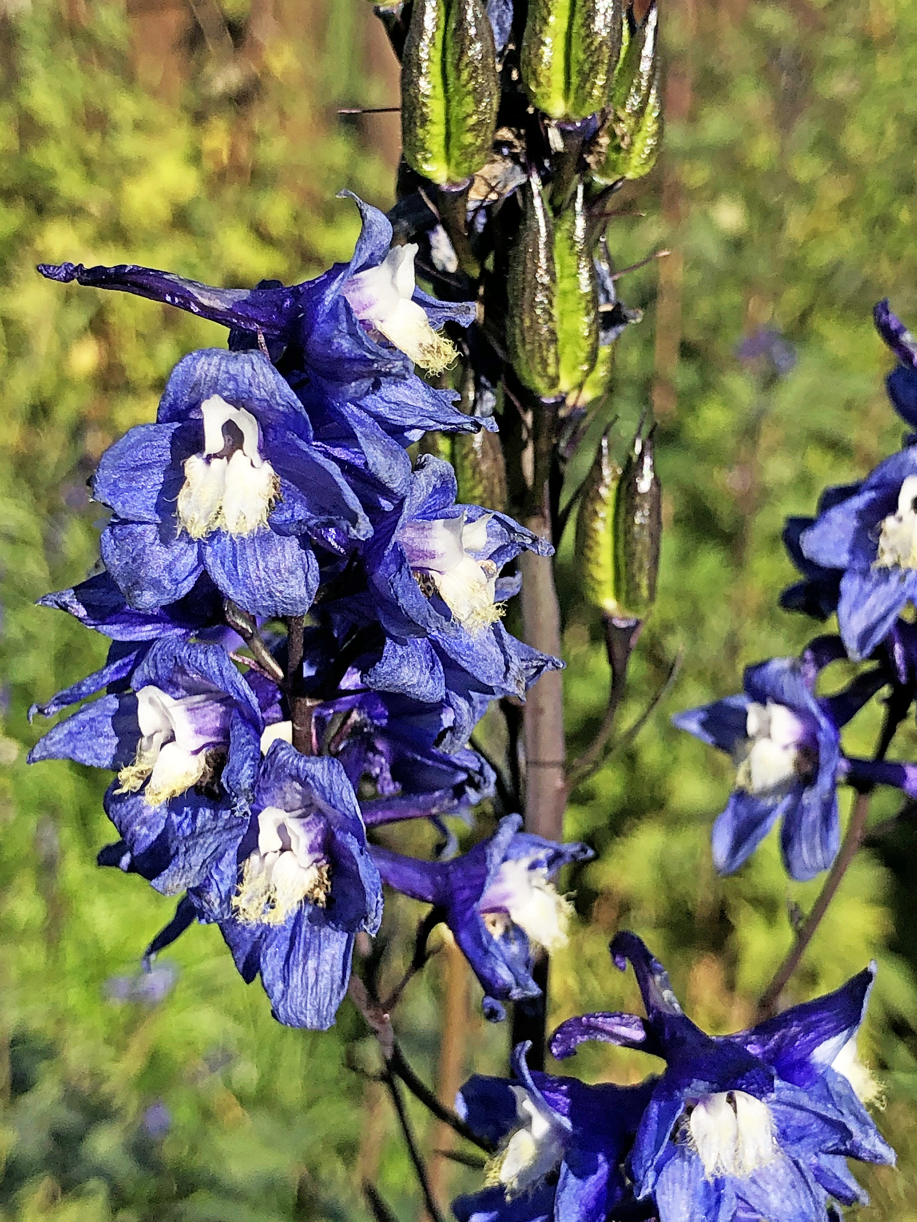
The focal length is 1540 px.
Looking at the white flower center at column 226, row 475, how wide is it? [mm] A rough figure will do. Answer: 8 mm
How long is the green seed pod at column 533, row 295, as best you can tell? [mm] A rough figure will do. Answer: 22 mm
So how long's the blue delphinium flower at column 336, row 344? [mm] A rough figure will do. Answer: 42 mm
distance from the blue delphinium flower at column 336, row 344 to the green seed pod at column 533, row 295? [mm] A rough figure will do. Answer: 31 mm
